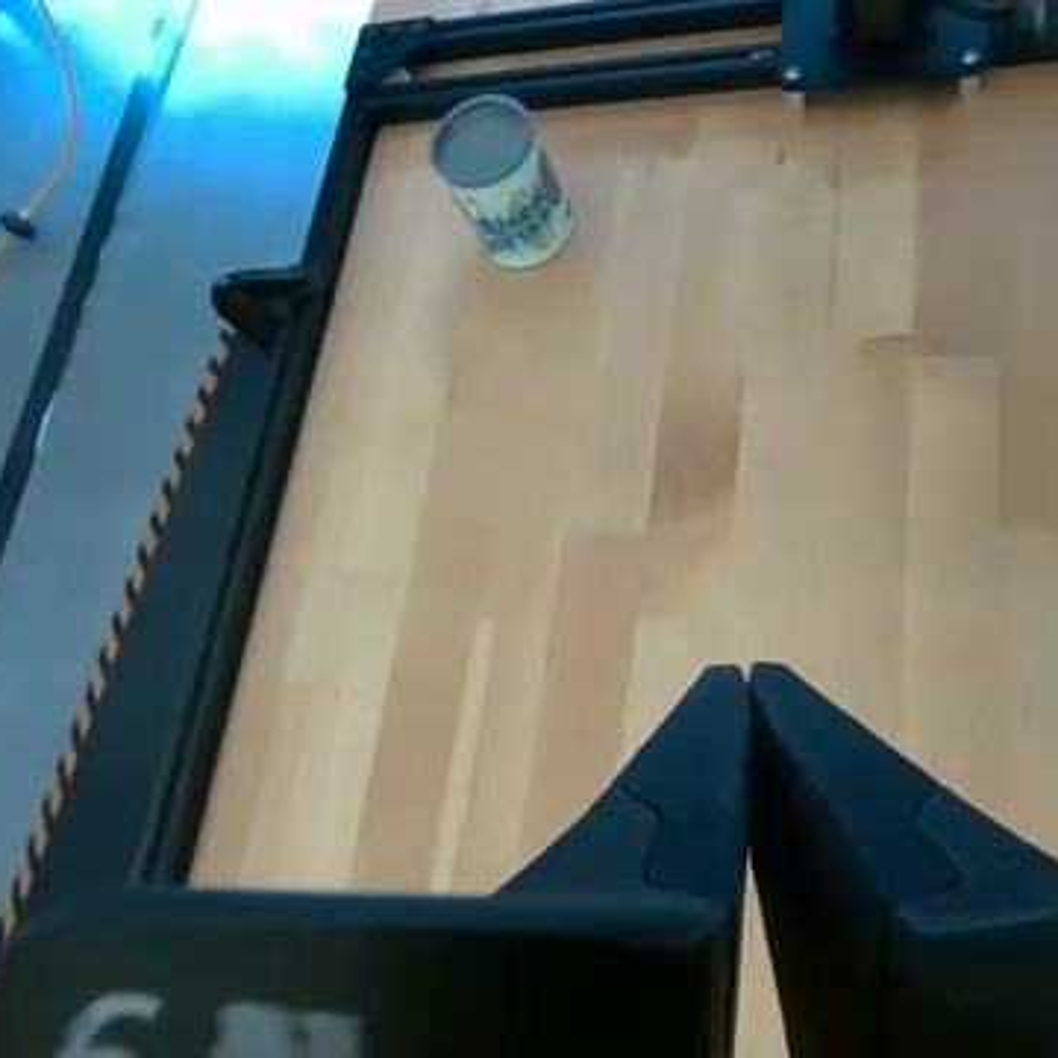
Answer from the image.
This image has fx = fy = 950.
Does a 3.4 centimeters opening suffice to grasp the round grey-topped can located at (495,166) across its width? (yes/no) no
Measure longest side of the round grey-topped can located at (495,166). about 10.4 centimeters
